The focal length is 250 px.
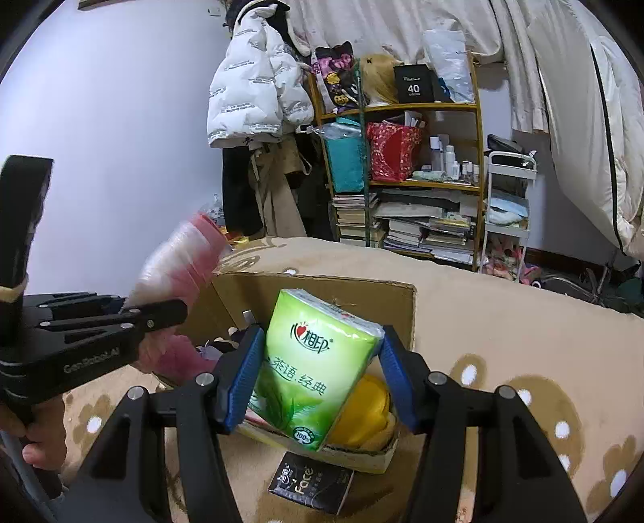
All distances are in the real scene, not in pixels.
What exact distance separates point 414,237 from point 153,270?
3.436 feet

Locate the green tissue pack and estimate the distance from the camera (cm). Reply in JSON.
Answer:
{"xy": [318, 362], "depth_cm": 10.1}

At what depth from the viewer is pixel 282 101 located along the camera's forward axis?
822 millimetres

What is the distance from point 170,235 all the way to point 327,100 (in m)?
0.990

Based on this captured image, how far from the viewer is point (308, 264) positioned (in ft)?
1.618

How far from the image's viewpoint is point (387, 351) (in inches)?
3.90

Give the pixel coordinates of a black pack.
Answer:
(311, 481)

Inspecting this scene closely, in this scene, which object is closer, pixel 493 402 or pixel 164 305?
pixel 493 402

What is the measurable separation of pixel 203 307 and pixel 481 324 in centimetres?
36.3

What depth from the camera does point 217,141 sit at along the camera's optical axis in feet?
2.577

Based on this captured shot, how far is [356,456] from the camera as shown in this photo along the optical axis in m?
0.109

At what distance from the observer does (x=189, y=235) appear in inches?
6.77

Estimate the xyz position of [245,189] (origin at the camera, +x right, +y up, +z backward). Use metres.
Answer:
(-0.349, 0.360, -1.081)

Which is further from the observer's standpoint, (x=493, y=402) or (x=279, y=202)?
(x=279, y=202)

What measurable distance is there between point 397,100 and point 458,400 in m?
1.074

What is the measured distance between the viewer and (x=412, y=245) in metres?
1.057

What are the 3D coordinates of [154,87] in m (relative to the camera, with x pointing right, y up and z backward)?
(-0.838, 0.904, -0.784)

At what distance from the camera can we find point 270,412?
0.357ft

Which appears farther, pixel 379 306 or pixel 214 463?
pixel 379 306
